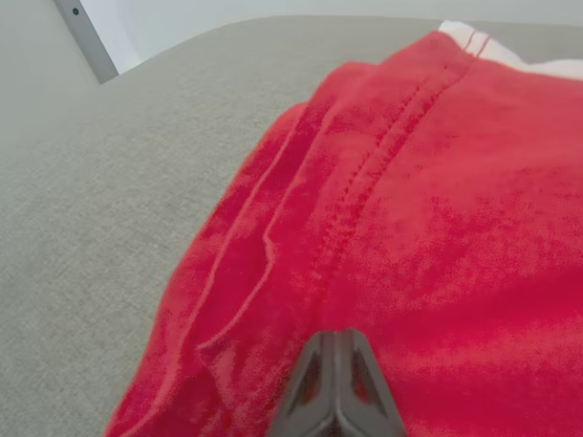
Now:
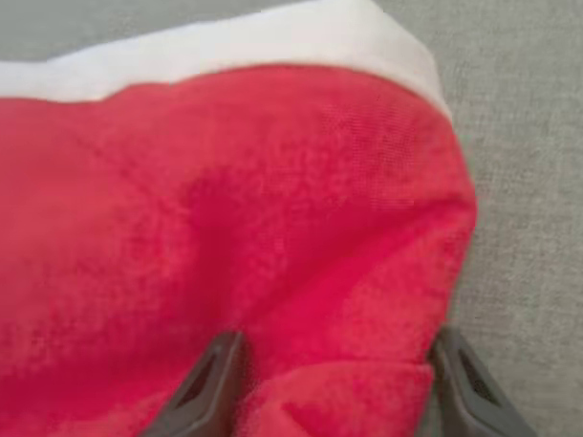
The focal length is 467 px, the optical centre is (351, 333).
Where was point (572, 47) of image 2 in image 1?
out of view
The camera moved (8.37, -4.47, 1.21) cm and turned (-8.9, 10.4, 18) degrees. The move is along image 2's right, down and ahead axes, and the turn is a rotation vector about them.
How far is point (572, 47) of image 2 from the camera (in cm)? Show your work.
Same point in image 1: out of view, so can't triangulate
Depth by eye: about 13.5 cm
